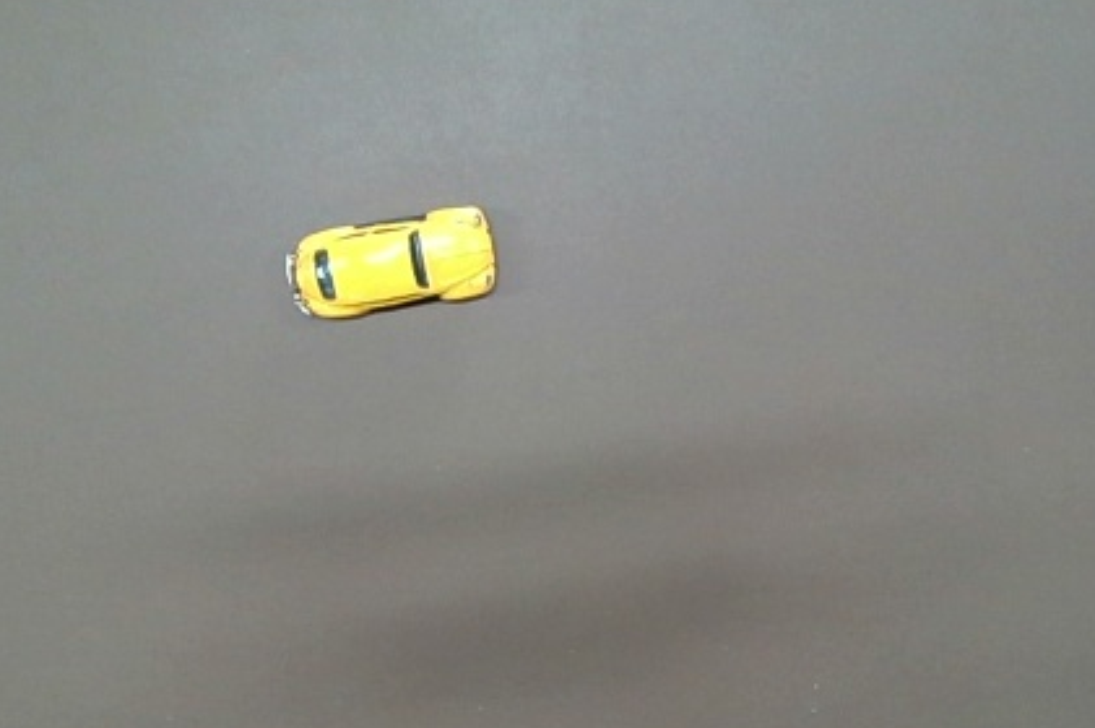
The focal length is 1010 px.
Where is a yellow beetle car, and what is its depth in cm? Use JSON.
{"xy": [344, 271], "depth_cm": 51.7}
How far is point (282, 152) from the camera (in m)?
0.532
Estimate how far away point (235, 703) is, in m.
0.606
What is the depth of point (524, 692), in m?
0.605
